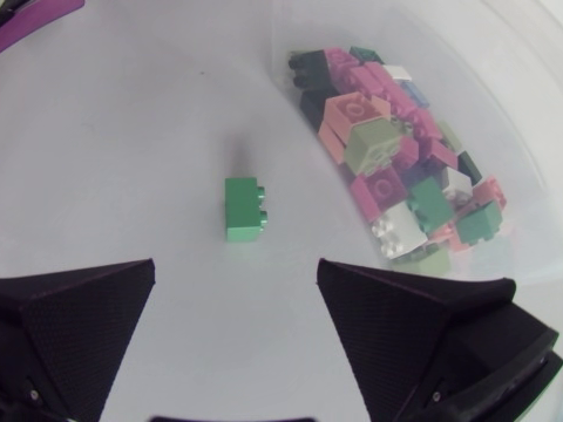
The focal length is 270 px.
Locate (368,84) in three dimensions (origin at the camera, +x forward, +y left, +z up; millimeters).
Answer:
(133, -52, 69)

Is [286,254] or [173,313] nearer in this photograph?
[173,313]

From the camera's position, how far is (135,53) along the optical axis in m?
0.226

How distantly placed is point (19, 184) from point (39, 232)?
0.061m

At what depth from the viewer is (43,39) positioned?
222 mm

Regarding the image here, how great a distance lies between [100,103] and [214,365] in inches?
9.55

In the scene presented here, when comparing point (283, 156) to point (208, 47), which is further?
point (208, 47)

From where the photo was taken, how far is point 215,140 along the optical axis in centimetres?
20.0

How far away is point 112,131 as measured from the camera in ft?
0.609

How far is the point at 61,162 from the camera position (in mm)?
166

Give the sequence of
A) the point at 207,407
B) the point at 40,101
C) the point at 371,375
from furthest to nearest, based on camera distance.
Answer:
the point at 40,101 > the point at 207,407 > the point at 371,375

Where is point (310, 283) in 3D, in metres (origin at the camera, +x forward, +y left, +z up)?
(0.174, -0.020, -0.048)

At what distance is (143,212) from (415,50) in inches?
11.55

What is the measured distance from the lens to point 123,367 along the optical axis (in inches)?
5.02

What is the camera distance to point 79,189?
0.163 m

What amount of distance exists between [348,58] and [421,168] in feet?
0.248

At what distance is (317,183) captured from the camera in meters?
0.202

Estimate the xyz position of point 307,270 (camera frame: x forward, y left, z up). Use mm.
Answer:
(176, -18, -40)

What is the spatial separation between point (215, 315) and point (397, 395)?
0.400 ft

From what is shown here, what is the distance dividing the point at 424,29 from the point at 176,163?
10.61 inches

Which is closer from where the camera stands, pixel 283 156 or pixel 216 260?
pixel 216 260

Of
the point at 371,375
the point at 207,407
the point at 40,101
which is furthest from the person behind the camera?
the point at 40,101

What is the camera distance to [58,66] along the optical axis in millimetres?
204
